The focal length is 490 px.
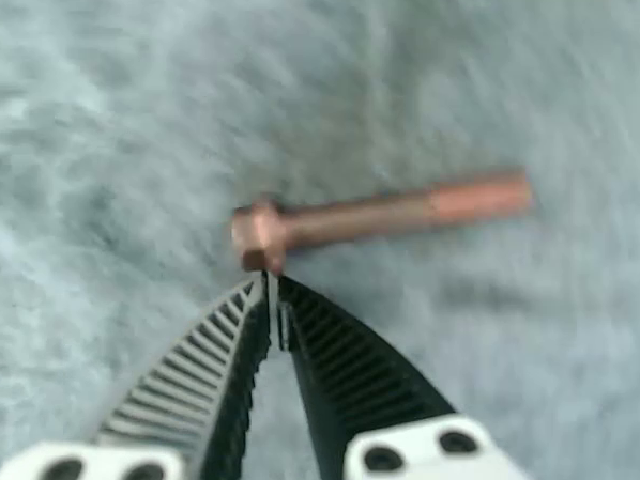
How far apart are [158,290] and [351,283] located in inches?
2.24

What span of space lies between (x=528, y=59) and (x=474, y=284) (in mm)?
64

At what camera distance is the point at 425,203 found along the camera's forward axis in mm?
134

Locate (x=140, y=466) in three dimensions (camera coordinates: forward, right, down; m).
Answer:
(0.070, -0.026, 0.033)

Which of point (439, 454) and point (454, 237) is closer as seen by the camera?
point (439, 454)

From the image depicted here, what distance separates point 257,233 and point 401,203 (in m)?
0.040

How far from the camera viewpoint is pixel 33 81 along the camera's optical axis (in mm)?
119

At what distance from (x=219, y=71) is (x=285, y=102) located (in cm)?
1.8

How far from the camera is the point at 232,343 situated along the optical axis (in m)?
0.102

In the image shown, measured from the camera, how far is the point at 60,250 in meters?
0.133

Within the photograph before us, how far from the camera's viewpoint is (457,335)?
0.147m

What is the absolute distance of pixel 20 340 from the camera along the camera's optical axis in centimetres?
13.6

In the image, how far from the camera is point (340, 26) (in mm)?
124

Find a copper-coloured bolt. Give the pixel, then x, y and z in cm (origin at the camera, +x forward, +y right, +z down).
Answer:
[383,211], at (13.3, 1.7, -0.8)

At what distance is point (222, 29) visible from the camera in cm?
12.0

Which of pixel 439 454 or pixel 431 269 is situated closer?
pixel 439 454

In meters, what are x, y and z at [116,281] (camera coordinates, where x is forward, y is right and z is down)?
(0.139, -0.059, 0.012)

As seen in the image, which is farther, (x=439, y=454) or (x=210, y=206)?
(x=210, y=206)
